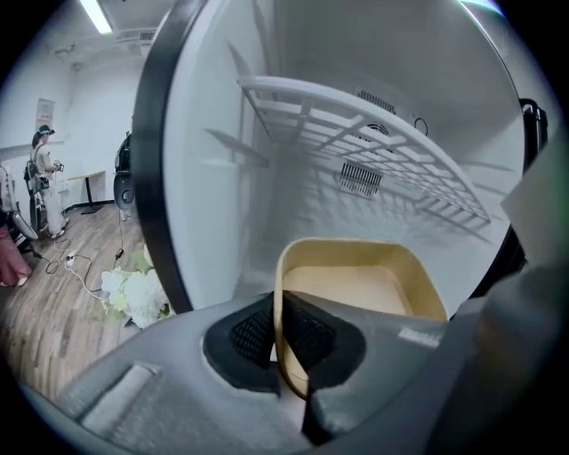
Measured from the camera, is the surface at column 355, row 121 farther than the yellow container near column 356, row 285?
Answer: No.
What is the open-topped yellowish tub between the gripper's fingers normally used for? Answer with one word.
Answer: Storage
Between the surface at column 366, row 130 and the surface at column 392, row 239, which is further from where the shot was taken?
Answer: The surface at column 392, row 239.
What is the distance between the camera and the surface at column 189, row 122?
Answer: 1.3 inches.
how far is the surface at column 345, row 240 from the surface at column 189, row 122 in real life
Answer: 5.9 inches.
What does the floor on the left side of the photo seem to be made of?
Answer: The floor seems to be made of wood or wood-look planks.
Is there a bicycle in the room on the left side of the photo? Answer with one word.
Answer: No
